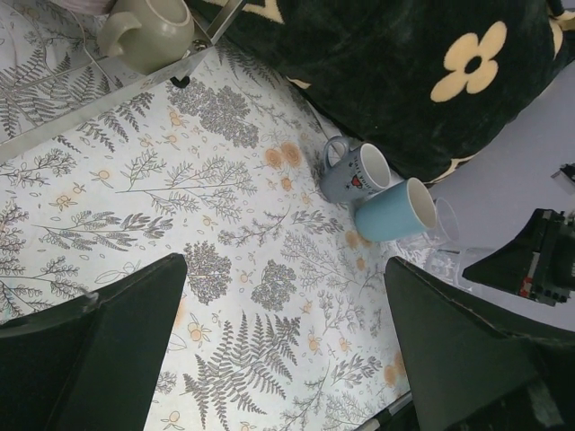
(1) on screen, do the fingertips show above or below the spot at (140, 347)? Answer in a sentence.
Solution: In the image, the fingertips are above the spot at (140, 347).
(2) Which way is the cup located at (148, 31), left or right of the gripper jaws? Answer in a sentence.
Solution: In this image, the cup located at (148, 31) sits on the gripper's left.
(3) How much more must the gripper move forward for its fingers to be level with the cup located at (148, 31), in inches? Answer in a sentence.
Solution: The fingertips would draw level with the cup located at (148, 31) after a forward move of 8.3 inches.
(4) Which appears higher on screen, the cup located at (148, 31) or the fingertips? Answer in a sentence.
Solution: In the image, the cup located at (148, 31) appears higher than the fingertips.
